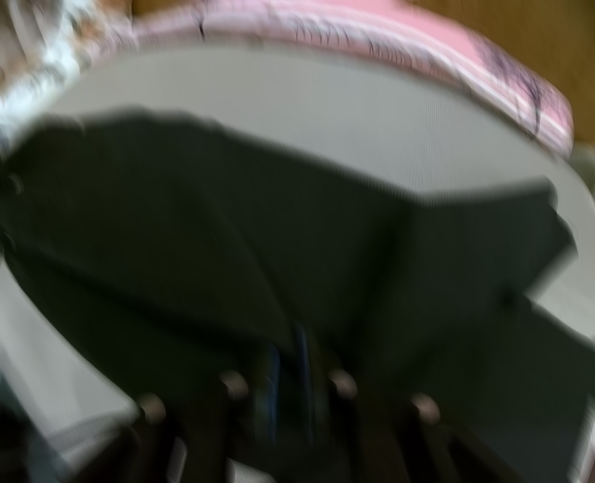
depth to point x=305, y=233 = 7 in
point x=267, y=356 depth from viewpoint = 4 in
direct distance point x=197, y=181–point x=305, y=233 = 4 in
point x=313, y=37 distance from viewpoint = 13 in
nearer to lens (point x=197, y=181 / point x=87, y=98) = Point x=197, y=181
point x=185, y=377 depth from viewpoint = 5 in
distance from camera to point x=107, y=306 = 6 in
